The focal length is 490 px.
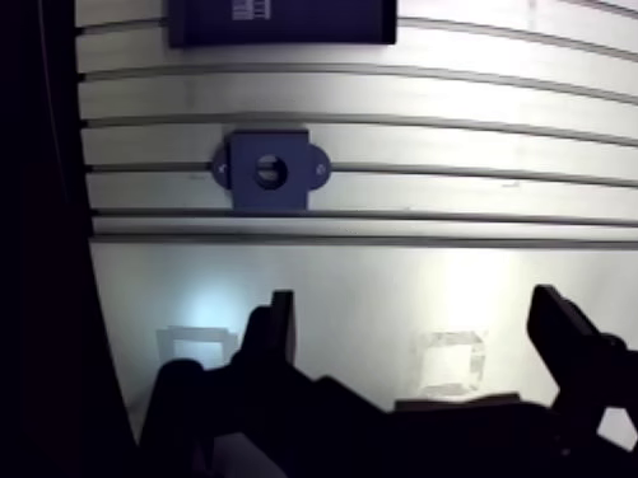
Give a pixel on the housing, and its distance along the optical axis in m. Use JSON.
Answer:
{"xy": [270, 167], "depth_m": 0.489}

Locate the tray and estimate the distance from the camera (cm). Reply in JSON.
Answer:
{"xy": [280, 19], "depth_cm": 42.7}

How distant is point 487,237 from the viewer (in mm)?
518

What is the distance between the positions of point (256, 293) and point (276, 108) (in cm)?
20.0

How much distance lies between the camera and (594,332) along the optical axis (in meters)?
0.131

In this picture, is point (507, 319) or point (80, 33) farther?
point (507, 319)

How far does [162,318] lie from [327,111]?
29.7 centimetres

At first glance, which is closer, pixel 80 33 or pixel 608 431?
pixel 80 33

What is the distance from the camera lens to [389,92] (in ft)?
1.512

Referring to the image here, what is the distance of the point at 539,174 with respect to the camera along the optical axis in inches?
19.54

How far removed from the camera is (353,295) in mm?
533

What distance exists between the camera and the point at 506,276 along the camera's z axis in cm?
52.4

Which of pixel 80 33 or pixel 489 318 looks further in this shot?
pixel 489 318

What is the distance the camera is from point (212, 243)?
509 mm

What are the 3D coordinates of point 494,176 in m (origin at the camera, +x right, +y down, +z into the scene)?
(0.187, -0.068, 0.496)

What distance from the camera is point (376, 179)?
1.621 feet

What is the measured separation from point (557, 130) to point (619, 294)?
0.233m

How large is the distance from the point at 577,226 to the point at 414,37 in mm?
287

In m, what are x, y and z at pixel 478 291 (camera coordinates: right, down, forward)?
(0.180, 0.060, 0.531)
